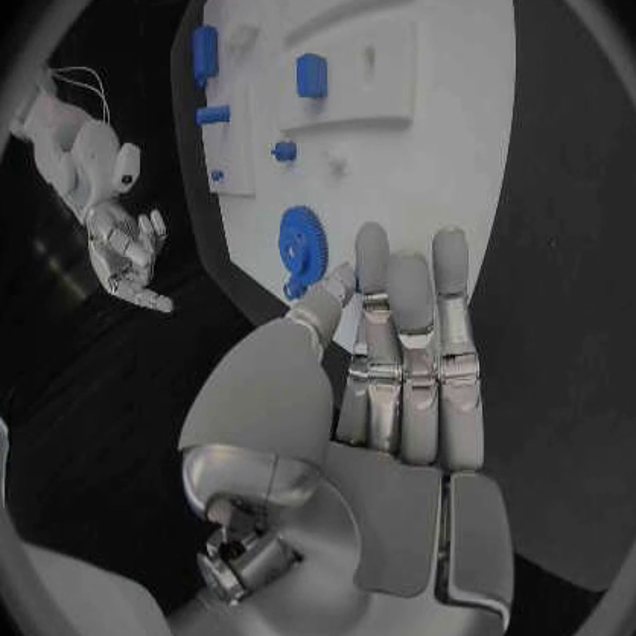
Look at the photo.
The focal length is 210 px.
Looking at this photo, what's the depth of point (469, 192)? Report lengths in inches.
3.3
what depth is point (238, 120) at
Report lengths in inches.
7.2
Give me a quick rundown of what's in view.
A silver and grey robotic hand reaches over a white work surface with several blue parts on it, including a toothed wheel and some block-like pieces. Another robot arm with a metallic hand is off to the left. The floor around the table is dark.
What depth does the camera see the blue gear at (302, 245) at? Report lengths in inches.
7.0
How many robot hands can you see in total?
There are two robot hands.
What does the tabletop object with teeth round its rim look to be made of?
Blue plastic
